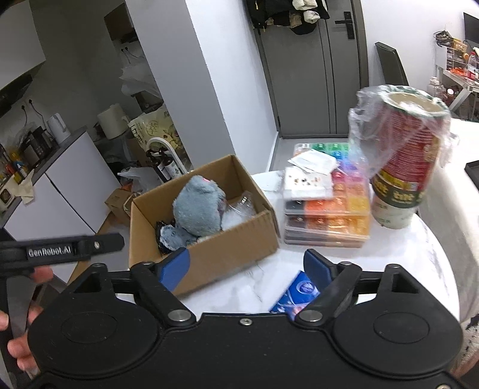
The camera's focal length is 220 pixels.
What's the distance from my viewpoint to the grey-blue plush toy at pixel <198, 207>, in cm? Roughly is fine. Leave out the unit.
34
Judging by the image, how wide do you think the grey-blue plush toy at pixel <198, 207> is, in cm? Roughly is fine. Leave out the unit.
8
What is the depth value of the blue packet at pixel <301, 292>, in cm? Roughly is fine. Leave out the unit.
26
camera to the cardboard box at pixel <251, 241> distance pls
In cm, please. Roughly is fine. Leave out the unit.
29
